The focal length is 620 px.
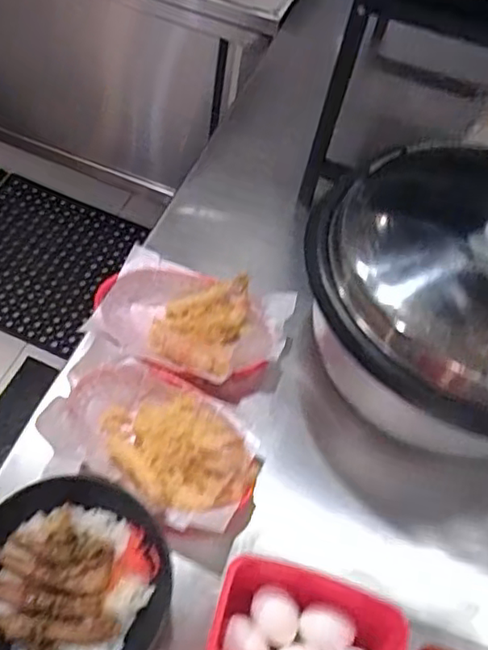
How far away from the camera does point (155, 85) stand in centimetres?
148.6

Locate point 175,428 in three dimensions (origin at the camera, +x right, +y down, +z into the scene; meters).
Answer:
(-0.073, 0.108, 0.647)

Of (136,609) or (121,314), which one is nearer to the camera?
(136,609)

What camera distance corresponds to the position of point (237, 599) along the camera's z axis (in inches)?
23.44

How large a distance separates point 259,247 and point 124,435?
1.093 ft

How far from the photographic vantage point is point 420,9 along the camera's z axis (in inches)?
28.43

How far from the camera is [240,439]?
0.660 meters

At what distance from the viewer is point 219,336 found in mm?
737

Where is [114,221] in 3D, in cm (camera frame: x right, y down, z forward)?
(-40.4, -32.3, 189.9)

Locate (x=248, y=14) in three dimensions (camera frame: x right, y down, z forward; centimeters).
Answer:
(0.6, -60.4, 120.0)

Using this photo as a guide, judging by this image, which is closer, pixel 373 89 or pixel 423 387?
pixel 423 387

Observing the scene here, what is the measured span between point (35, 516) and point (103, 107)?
131.3cm

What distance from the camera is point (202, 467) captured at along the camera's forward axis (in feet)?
2.130

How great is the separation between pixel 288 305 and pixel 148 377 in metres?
0.185

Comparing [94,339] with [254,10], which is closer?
[94,339]

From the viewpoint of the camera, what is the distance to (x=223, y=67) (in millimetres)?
1306

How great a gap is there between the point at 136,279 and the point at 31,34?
109.9cm

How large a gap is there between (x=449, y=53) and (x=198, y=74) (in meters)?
0.536

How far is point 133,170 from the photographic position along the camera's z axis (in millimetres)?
1746

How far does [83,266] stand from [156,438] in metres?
1.274

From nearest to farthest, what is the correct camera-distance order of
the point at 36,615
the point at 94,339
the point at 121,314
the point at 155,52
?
the point at 36,615 < the point at 94,339 < the point at 121,314 < the point at 155,52

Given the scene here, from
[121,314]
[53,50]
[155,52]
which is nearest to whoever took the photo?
[121,314]

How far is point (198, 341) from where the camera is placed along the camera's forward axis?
72.1 cm
